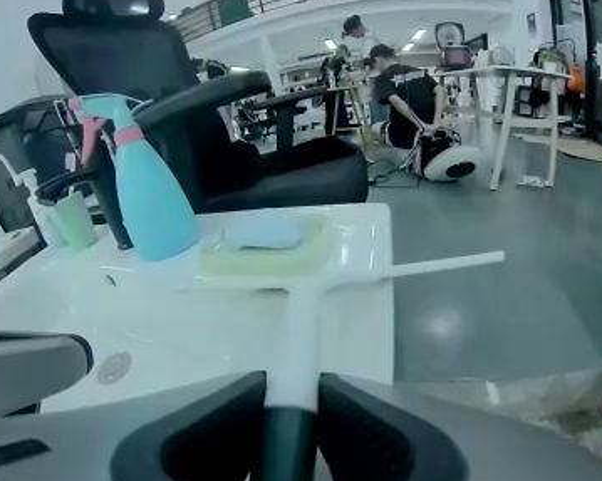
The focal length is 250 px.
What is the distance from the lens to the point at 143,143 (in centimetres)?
23.6

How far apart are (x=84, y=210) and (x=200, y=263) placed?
311 millimetres

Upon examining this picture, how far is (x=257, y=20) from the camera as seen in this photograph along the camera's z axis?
13.788 feet

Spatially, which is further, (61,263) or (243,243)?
(61,263)

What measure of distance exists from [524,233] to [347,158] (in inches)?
38.47

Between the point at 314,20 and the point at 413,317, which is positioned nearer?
the point at 413,317

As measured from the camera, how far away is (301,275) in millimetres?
195

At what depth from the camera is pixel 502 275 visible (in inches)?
30.29

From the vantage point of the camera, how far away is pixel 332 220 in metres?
0.25

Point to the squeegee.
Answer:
[297, 334]

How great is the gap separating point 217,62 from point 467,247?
3414 millimetres

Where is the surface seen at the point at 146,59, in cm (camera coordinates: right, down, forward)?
(-42.0, -50.5, 55.0)

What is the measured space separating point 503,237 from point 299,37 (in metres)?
5.46

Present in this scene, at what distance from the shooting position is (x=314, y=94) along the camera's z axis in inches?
28.93

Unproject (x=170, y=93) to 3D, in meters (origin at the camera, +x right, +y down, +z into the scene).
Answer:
(-0.357, -0.411, 0.599)

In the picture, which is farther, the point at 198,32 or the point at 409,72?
the point at 198,32

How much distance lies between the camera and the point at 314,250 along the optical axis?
0.706ft

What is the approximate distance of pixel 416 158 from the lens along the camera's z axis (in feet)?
5.28
